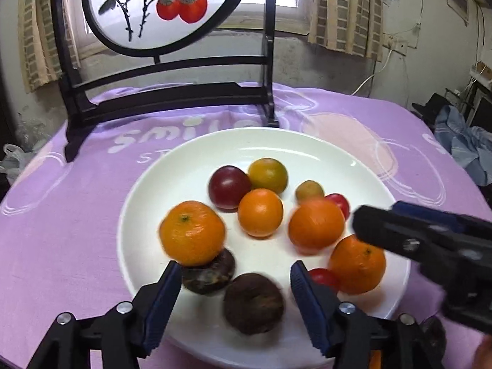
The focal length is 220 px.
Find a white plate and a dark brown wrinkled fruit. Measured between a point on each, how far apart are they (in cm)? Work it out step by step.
White plate: at (198, 327), depth ~ 12.7 cm
Dark brown wrinkled fruit: at (212, 277), depth ~ 13.7 cm
Gap across the image ~ 3.4 cm
Depth gap = 13.7 - 12.7 = 1.0 cm
Distance = sqrt(gap across the image**2 + depth gap**2) = sqrt(3.4**2 + 1.0**2) = 3.5 cm
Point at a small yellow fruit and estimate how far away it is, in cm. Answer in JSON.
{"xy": [308, 189], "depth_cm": 19.3}
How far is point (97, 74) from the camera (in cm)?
71.5
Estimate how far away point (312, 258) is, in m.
0.173
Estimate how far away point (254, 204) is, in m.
0.168
